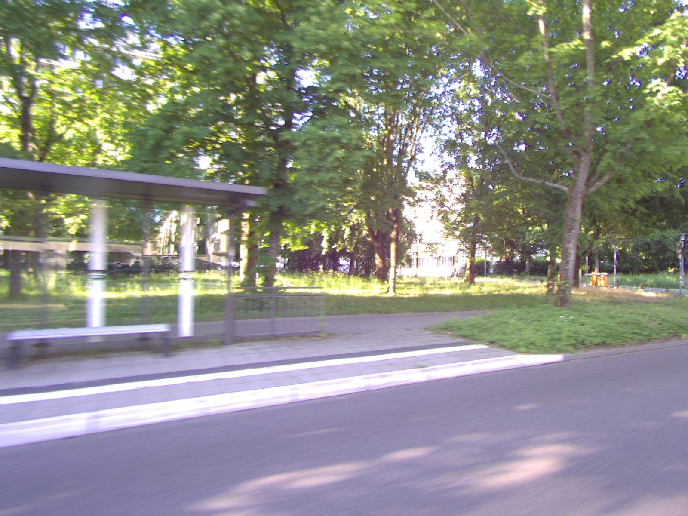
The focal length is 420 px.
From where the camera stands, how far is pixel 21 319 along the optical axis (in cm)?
969

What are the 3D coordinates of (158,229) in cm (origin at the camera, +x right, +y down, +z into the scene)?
(-527, -78, 1236)

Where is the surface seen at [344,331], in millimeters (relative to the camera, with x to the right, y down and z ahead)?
(12, 1427, 8579)

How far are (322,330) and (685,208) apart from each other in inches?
848

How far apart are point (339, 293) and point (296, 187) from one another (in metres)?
6.50

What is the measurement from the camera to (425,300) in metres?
15.4

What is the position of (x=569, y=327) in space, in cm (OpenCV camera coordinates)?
(450, 134, 821)

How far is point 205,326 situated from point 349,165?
14.5ft

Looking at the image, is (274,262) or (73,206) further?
(73,206)

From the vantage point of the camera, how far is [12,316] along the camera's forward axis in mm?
9734

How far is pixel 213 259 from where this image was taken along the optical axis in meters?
41.5

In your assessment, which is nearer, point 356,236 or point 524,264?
point 356,236

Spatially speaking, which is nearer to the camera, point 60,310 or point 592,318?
point 592,318

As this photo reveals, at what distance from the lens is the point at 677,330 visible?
9537 mm

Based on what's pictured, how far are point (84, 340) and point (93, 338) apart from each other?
3.27 feet

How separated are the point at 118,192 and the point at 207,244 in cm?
3313

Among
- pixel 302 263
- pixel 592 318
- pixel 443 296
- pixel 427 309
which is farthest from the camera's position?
pixel 302 263

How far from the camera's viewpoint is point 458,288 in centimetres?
2047

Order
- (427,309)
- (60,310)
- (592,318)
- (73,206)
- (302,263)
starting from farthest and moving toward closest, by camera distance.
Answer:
(302,263)
(73,206)
(427,309)
(60,310)
(592,318)

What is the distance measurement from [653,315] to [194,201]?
1031 centimetres

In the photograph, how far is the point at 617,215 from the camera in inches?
702

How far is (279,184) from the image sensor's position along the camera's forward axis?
12.1 m

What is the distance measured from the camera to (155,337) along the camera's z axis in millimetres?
7660
